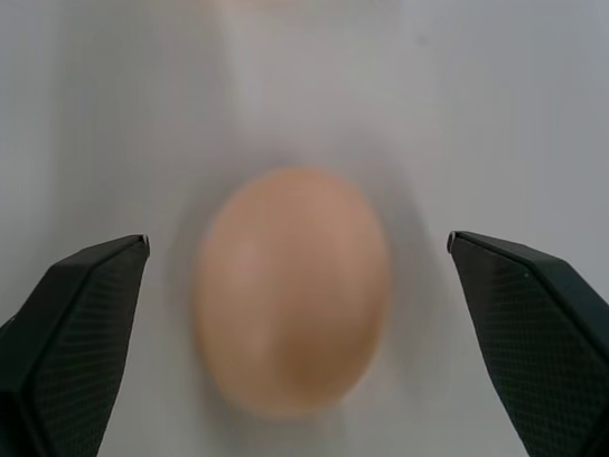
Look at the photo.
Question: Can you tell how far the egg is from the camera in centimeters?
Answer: 10.4 cm

